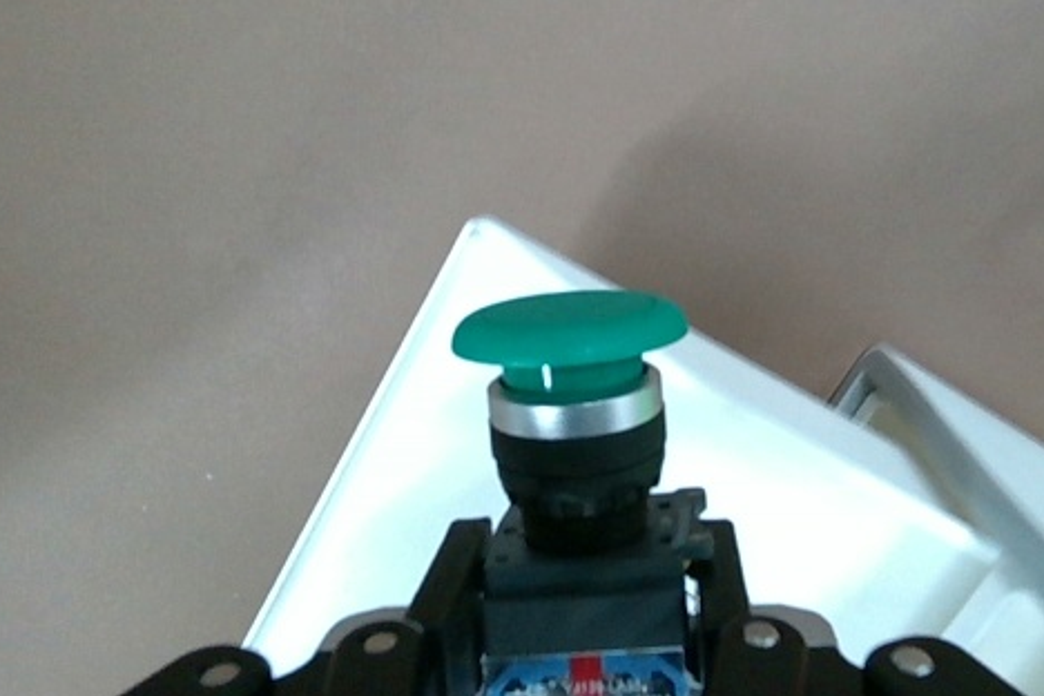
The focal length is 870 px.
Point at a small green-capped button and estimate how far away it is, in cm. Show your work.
Position in the image: (569, 346)
Endpoints: (453, 346), (659, 346)
Apparent span = 659 - 453 = 206 px
Physical span ≈ 3.4 cm
Depth = focal length × physical span / apparent span = 870 × 3.4 / 206 = 14.4 cm
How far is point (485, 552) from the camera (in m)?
0.145
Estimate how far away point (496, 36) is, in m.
0.341
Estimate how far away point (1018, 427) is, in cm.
36.3
